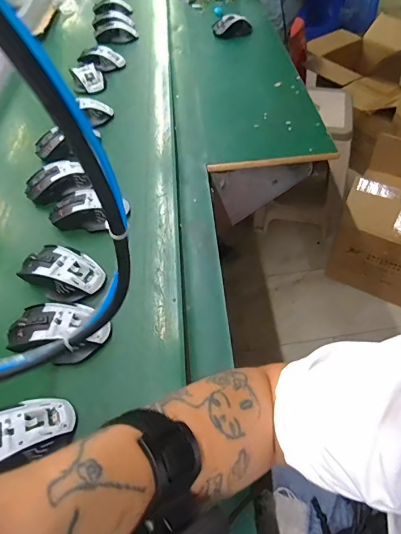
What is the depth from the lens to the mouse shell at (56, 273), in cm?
49.2
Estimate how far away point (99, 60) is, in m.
0.866
